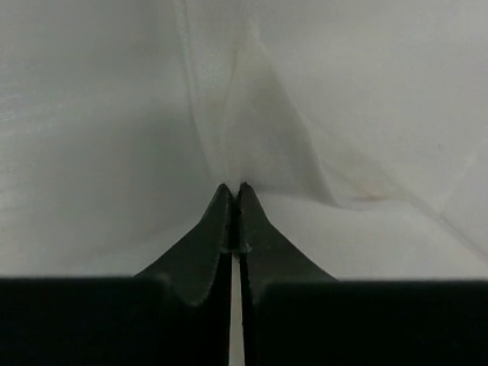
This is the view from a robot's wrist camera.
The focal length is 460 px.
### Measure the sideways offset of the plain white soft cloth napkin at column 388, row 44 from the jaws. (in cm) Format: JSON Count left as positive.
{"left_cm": -5.9}

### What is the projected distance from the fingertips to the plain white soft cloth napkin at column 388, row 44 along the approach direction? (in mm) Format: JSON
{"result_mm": 57}

